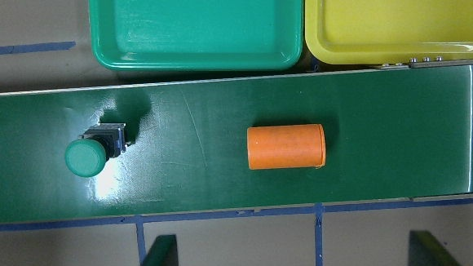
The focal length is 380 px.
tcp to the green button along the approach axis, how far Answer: 8.1 inches
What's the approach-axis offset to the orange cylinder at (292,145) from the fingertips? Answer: 9.4 inches
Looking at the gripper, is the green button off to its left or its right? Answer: left
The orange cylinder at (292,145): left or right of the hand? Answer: right
